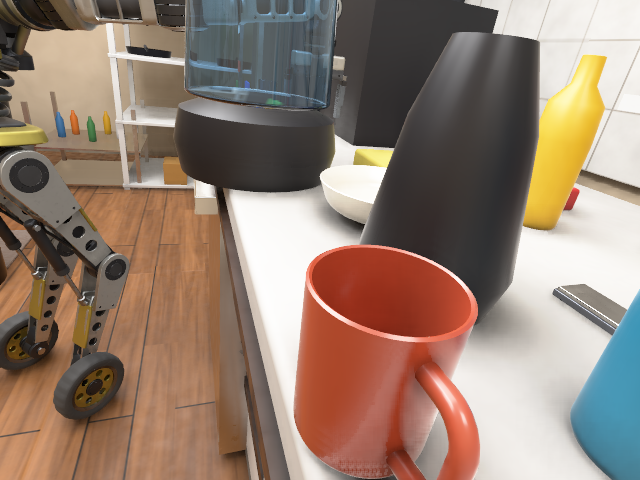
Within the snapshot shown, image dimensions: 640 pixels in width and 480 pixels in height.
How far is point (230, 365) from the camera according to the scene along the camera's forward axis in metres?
0.962

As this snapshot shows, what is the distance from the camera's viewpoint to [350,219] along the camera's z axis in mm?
509

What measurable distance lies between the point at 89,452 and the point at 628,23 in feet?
5.948

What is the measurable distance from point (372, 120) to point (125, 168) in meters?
2.596

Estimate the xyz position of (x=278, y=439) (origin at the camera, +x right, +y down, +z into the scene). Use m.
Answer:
(-0.029, 0.139, 0.258)

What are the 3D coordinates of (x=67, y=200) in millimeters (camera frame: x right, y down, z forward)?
(-653, -102, 955)

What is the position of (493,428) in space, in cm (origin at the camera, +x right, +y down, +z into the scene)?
(10.7, 11.6, 22.8)

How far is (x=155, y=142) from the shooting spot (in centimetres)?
392.5

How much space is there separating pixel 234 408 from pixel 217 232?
51.8cm

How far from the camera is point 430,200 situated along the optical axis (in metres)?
0.273

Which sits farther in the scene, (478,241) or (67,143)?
(67,143)

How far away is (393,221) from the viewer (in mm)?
295

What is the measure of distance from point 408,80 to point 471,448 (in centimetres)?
96.6

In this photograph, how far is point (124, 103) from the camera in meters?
3.681

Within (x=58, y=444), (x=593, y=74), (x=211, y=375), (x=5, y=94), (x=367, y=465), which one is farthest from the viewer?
(x=211, y=375)

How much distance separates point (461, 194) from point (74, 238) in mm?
1091

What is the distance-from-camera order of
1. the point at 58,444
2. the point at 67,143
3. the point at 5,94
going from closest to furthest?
the point at 5,94
the point at 58,444
the point at 67,143

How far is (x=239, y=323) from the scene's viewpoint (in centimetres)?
38.0

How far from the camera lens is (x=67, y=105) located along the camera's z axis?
3548 mm

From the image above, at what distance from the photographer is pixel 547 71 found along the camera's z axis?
3.439ft

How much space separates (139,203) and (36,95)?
1.797 m

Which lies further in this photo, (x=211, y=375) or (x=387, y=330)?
(x=211, y=375)

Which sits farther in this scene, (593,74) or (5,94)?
(5,94)
